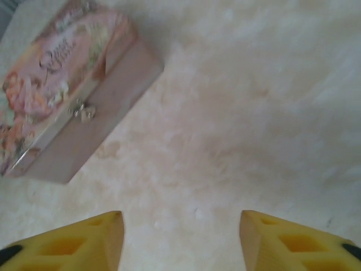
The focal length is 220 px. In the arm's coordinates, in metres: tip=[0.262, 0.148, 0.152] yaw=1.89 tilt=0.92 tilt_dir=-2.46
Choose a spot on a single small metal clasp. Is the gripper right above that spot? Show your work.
Single small metal clasp: at (82, 110)
Going straight down, the gripper lands at: (244, 225)
Error right in the picture ≈ -0.167 m
Error up in the picture ≈ 0.131 m
Picture right, in the arm's axes = (cos(yaw), sin(yaw)) = (cos(1.89), sin(1.89)) = (-0.314, 0.949)
Picture up, in the arm's axes = (-sin(yaw), cos(yaw)) = (-0.949, -0.314)
Move = error right * picture right + error up * picture up = -0.167 * (-0.314, 0.949) + 0.131 * (-0.949, -0.314) = (-0.072, -0.200) m
New position = tip + move = (0.262, 0.148) + (-0.072, -0.200) = (0.190, -0.052) m
Distance to move = sqrt((-0.072)^2 + (-0.200)^2) = 0.213 m
Lined up (within 0.02 m)? 0.213 >= 0.02, so no
